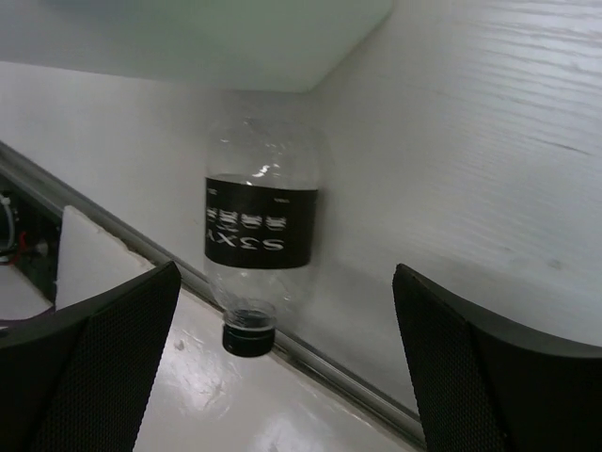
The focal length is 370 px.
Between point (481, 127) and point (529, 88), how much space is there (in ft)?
0.078

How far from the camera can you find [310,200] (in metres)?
0.190

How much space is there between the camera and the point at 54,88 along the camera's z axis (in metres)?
0.371

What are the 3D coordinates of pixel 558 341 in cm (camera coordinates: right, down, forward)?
(5.5, 2.3, 7.8)

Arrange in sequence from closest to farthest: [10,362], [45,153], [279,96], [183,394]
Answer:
[10,362], [279,96], [183,394], [45,153]

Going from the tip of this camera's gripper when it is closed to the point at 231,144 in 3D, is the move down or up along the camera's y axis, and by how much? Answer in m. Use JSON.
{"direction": "up", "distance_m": 0.060}

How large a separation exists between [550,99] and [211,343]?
0.844ft

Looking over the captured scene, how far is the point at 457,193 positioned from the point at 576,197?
0.048 metres

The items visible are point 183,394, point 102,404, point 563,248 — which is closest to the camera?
point 102,404

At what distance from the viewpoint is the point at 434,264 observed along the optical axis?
190 mm

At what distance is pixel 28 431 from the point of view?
0.231ft

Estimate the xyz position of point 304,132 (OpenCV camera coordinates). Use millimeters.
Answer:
(2, -60, 222)

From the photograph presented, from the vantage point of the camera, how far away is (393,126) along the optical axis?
193 millimetres

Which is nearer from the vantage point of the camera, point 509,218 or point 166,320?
point 166,320

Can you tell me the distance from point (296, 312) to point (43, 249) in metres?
0.332

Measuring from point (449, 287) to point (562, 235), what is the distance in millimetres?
55

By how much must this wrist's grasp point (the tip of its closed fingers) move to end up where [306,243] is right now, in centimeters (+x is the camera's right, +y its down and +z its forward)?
(0.9, -1.0, 4.6)

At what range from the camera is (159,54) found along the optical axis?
0.131 meters

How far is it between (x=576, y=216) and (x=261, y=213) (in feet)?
0.455

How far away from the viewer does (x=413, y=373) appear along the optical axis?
12.5 cm

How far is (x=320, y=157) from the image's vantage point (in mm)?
218

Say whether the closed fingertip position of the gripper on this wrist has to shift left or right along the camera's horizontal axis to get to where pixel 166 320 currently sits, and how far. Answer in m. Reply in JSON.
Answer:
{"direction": "left", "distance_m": 0.044}

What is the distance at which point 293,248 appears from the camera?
0.617 feet

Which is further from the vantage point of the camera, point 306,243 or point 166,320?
point 306,243

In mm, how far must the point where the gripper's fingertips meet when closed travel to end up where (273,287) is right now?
53

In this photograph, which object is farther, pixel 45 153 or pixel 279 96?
pixel 45 153

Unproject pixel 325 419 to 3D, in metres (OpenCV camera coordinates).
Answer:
(0.016, 0.119, 0.231)
